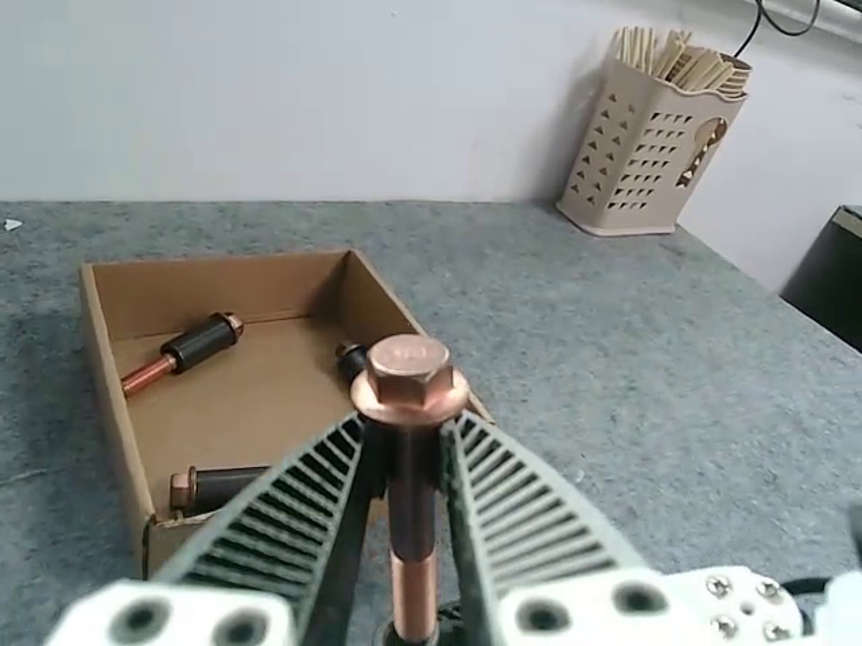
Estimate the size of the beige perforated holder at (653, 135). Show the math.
Physical size ≈ 15.7 cm
Edge pixels: (620, 235), (674, 87)
Size in the image = √((674 − 620)² + (235 − 87)²) = 158 px
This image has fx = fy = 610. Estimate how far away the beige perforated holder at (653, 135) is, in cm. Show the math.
Depth = focal length × physical size ÷ size in the image = 610 × 15.7 ÷ 158 = 60.6 cm
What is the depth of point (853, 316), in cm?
114.7
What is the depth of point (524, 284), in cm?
50.8
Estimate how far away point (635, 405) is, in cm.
41.3
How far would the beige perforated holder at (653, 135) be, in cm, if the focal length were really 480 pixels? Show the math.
Depth = focal length × physical size ÷ size in the image = 480 × 15.7 ÷ 158 = 47.7 cm
